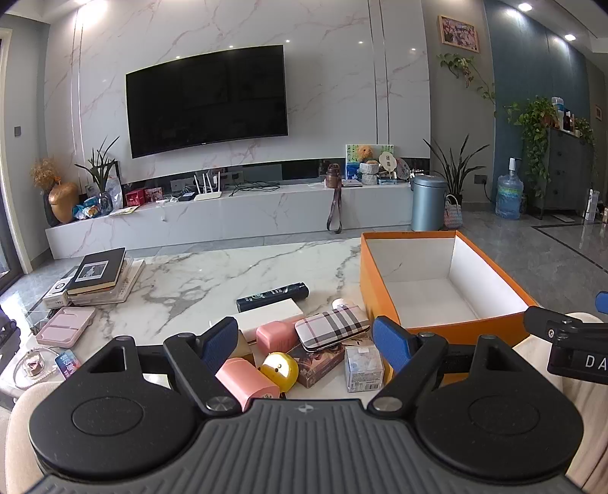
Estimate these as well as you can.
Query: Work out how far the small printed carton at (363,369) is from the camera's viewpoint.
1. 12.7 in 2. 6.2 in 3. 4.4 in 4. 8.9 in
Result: 1
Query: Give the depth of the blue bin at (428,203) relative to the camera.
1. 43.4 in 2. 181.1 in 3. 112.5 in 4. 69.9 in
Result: 4
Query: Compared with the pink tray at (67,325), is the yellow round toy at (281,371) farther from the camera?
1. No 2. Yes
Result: 1
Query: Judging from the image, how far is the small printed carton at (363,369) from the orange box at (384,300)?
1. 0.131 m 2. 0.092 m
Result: 2
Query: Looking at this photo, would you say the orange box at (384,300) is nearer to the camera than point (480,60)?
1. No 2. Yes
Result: 2
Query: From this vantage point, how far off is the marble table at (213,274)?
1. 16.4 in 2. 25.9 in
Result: 2
